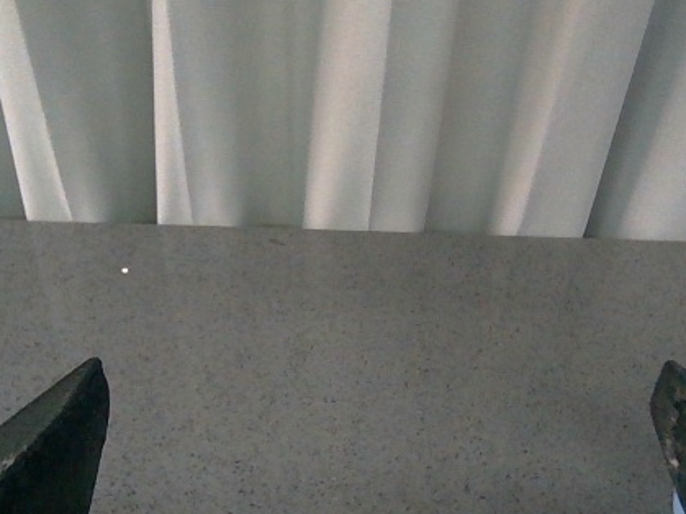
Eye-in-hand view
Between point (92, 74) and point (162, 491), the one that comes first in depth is point (162, 491).
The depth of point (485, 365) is 0.50 meters.
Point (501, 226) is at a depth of 0.68 meters.
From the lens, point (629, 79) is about 0.56 meters away.
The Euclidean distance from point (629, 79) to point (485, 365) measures 0.28 meters.
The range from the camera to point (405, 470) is 0.41 meters.
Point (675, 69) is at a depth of 0.58 meters.
